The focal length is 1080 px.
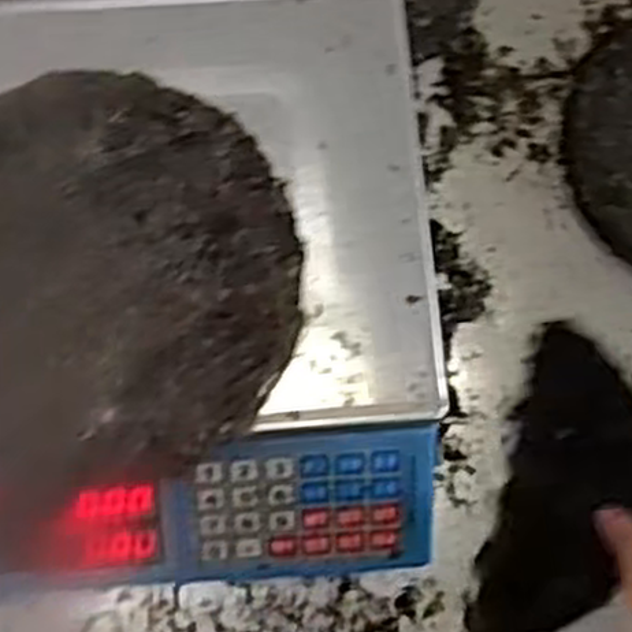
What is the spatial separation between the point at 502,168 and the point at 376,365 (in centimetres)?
27.5

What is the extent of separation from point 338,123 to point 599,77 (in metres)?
0.285

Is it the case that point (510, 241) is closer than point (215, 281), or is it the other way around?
point (215, 281)

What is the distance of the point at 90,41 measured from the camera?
54.0 cm

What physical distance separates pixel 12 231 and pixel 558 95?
420mm

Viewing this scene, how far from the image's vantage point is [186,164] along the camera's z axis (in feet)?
1.695

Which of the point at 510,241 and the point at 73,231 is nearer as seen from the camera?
the point at 73,231

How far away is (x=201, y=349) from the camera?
50.8 centimetres

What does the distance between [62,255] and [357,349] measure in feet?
0.486

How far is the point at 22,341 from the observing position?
50.4 cm

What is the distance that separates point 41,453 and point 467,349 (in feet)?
1.055

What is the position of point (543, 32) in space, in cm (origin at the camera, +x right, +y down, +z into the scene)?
(16.6, -20.6, 76.7)

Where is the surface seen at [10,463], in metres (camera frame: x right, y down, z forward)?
(-0.141, 0.066, 0.505)

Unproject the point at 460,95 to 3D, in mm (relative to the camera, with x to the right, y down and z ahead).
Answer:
(103, -158, 756)

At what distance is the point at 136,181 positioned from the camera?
1.687 ft

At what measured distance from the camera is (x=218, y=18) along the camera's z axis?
1.800ft

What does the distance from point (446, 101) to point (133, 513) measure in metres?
0.365

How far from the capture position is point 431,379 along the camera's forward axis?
526 millimetres

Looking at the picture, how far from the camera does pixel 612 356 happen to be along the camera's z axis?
72.8 cm

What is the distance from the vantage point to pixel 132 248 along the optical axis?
511mm

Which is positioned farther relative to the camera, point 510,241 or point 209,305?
point 510,241
